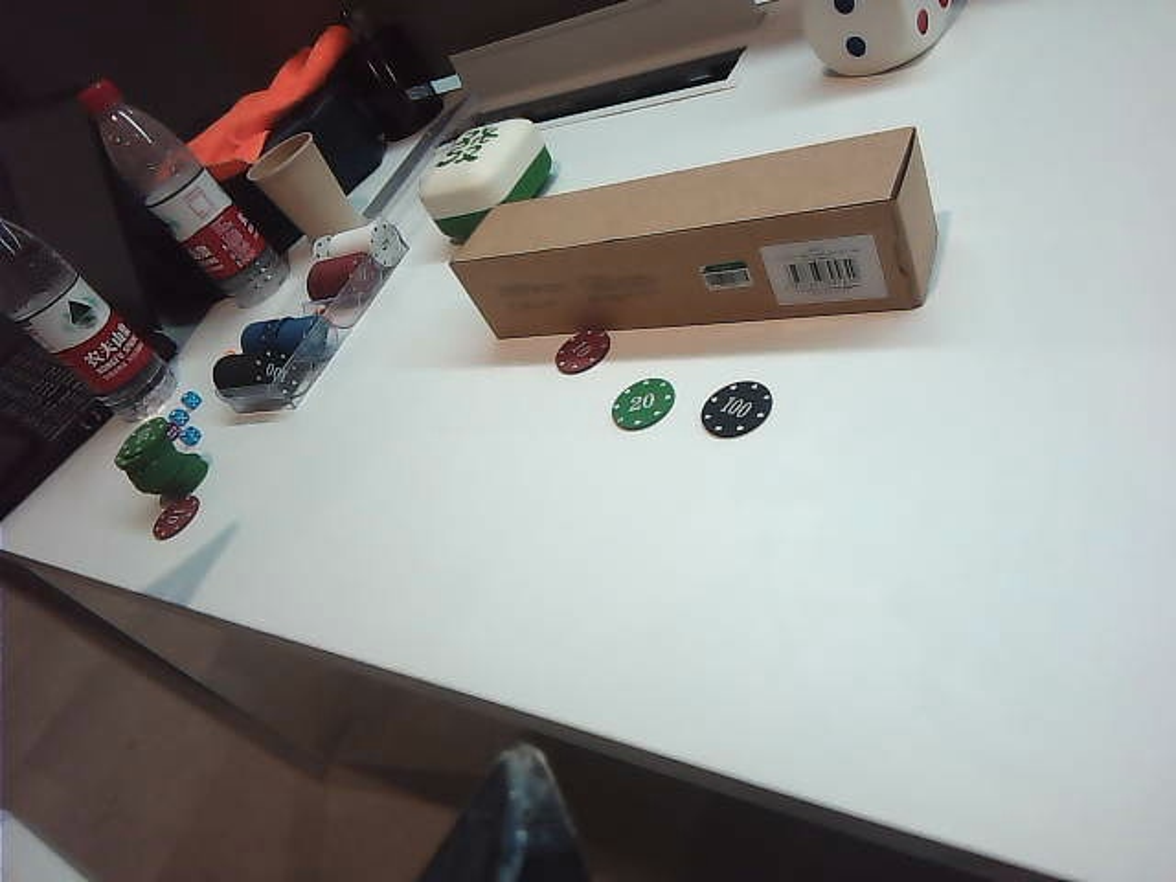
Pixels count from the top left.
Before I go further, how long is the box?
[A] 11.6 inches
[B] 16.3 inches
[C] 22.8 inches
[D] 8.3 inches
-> A
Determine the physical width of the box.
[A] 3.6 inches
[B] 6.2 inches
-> A
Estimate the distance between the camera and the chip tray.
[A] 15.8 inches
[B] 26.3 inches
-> B
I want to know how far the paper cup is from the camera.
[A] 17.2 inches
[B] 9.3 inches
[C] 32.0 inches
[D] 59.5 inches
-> C
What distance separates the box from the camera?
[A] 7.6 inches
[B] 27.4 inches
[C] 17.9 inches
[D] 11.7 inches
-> C
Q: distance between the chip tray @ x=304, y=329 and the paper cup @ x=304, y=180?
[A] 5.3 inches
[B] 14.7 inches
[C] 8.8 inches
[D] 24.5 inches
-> C
